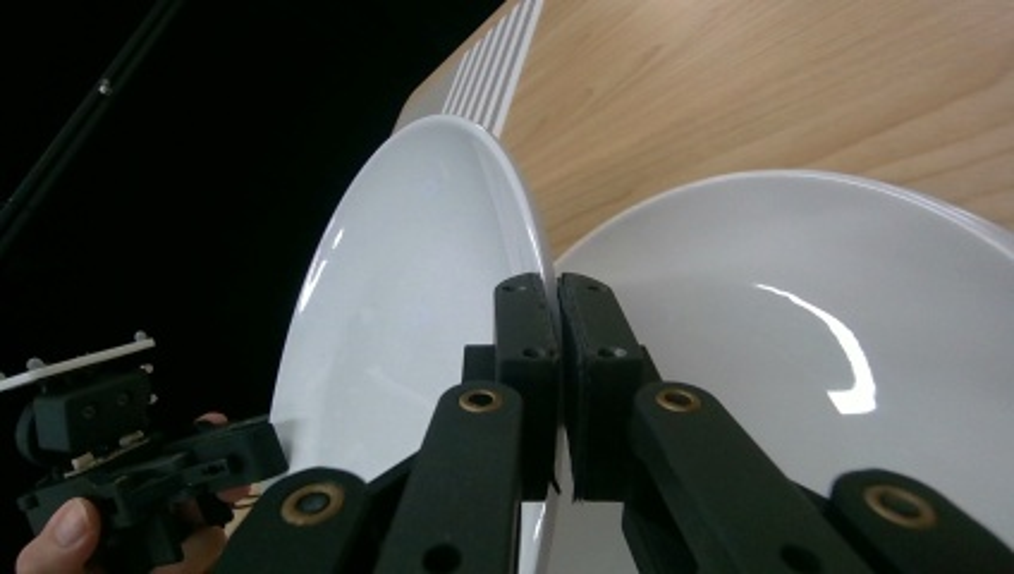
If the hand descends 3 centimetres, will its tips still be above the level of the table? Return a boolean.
True

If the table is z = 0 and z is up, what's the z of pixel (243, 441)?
8.4 centimetres

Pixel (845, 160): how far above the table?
0.0 centimetres

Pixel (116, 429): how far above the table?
12.7 centimetres

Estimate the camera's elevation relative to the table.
14.4 centimetres

